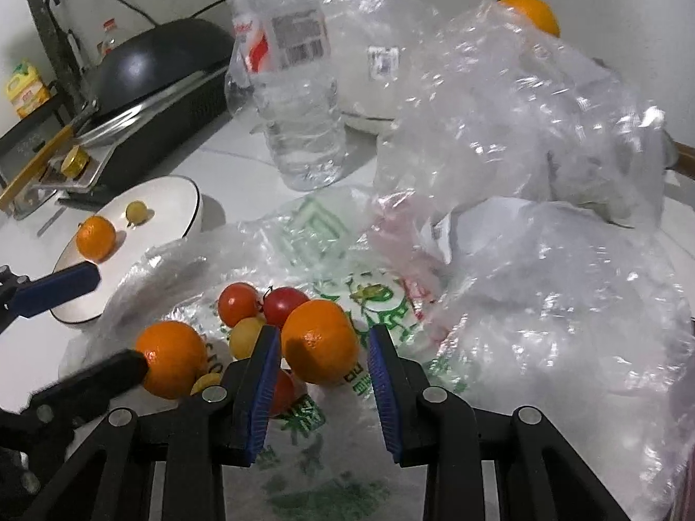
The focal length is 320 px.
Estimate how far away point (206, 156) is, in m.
0.377
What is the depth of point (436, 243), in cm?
13.2
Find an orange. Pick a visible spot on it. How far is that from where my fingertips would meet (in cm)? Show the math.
Where the fingertips would meet: at (326, 337), depth: about 12.9 cm
Orange: at (320, 347), depth: about 13.0 cm
Forward = object depth - fingertip depth = 13.0 - 12.9 = 0.1 cm
Right of the fingertips: about -0.2 cm
Down from the fingertips: about 0.5 cm
Straight-line distance = sqrt(forward^2 + right^2 + down^2) = sqrt(0.1^2 + (-0.2)^2 + 0.5^2) = 0.5 cm
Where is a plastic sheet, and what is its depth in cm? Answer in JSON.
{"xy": [503, 111], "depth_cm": 11.6}
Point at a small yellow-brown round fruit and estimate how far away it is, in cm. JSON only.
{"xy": [244, 332], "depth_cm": 15.9}
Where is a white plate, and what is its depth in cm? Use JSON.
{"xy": [175, 201], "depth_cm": 27.9}
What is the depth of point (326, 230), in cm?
20.1
